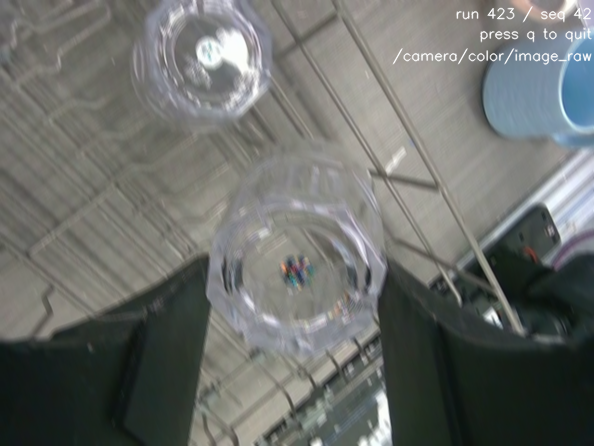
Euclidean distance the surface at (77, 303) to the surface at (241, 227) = 27.2 centimeters
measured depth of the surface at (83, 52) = 28.0 centimeters
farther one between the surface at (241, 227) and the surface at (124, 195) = The surface at (124, 195)
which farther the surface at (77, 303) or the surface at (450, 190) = The surface at (450, 190)
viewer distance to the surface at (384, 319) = 12.4 centimeters
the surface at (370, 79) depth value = 35.5 centimeters
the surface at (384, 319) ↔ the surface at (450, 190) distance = 33.2 centimeters
